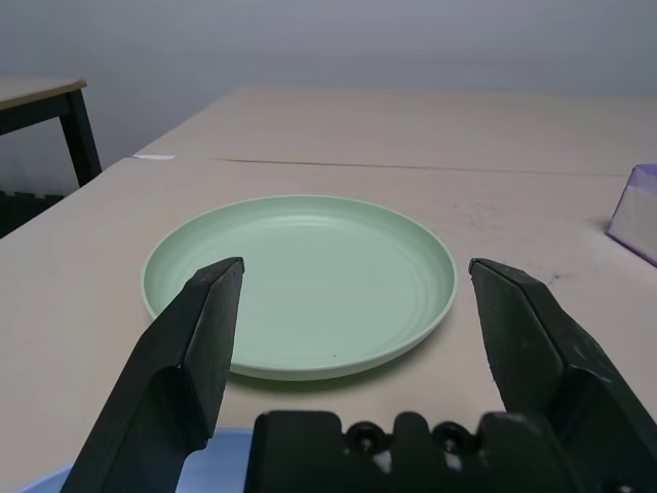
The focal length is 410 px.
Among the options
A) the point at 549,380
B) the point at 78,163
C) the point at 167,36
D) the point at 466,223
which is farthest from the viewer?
the point at 167,36

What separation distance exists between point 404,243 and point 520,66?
0.956 meters

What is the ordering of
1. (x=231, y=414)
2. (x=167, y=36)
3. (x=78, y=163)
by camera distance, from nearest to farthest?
1. (x=231, y=414)
2. (x=78, y=163)
3. (x=167, y=36)

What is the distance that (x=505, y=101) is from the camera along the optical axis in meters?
0.868

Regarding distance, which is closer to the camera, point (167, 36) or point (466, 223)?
point (466, 223)

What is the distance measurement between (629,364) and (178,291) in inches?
10.22

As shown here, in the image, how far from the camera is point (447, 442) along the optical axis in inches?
2.51

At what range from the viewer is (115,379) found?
7.86 inches

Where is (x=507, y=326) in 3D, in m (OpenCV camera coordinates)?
(0.045, 0.020, 0.102)

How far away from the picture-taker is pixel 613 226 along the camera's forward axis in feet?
1.101

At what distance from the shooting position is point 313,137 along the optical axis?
1.971 feet

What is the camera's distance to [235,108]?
778 mm

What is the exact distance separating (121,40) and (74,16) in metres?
0.152

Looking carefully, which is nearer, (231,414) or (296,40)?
(231,414)

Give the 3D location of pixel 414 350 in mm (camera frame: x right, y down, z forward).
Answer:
(47, 57, 222)

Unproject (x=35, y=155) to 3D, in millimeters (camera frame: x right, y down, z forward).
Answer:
(-1130, -348, 1535)

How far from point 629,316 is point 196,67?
1.305 m

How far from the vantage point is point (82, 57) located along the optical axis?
1.298 m

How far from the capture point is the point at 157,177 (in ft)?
1.464

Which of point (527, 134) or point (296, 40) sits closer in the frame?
point (527, 134)

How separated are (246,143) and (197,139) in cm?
7.8

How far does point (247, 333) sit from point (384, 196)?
9.25 inches

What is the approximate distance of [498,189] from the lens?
1.412 feet
